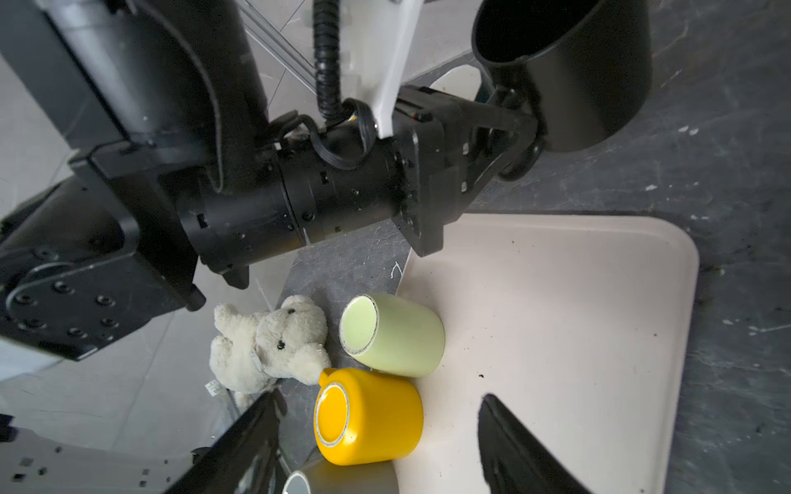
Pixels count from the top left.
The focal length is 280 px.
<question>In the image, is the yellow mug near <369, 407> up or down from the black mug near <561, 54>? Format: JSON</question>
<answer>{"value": "down"}</answer>
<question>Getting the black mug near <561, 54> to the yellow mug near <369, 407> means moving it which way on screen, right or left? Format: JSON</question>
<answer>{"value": "left"}</answer>
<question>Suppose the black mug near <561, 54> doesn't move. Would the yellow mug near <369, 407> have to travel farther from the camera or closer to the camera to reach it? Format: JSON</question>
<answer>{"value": "closer"}</answer>
